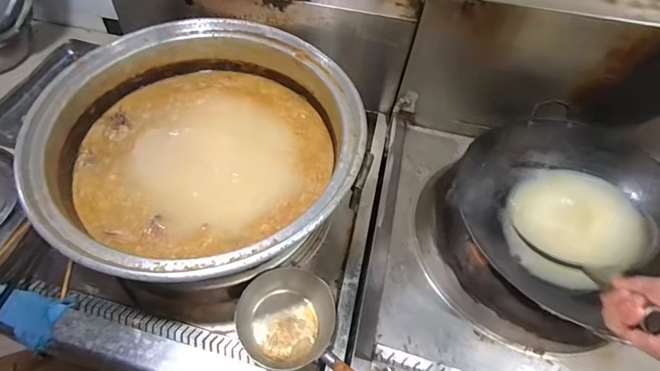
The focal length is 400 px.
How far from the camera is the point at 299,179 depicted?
93.6 cm

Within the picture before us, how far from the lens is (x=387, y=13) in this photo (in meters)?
1.03

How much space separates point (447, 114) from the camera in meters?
1.14

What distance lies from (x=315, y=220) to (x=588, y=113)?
2.303 ft

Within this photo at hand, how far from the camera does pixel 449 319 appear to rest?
0.92 metres

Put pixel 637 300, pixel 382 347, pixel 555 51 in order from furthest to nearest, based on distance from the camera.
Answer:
pixel 555 51 → pixel 382 347 → pixel 637 300

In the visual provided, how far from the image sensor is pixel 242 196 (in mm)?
910

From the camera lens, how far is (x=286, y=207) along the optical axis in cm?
89.0

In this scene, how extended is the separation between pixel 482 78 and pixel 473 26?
12.6 cm

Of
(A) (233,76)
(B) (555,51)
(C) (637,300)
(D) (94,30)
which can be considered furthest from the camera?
(D) (94,30)

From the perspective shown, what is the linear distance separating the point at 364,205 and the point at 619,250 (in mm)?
512

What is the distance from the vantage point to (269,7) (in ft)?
3.34

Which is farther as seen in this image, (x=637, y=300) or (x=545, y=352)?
(x=545, y=352)

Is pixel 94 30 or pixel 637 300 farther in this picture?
pixel 94 30

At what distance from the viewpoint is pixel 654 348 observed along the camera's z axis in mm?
479

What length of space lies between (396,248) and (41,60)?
118.4 cm

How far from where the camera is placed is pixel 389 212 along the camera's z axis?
1.04 metres

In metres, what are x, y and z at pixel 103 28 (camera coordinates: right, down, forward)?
(-0.801, -0.554, 1.325)

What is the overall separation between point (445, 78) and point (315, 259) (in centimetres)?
56.5

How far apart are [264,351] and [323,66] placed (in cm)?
67.9

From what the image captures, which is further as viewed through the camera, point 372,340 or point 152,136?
point 152,136

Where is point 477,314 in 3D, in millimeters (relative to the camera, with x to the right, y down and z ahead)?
(323, 286, 931)

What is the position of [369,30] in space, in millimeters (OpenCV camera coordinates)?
(98, -408, 1066)
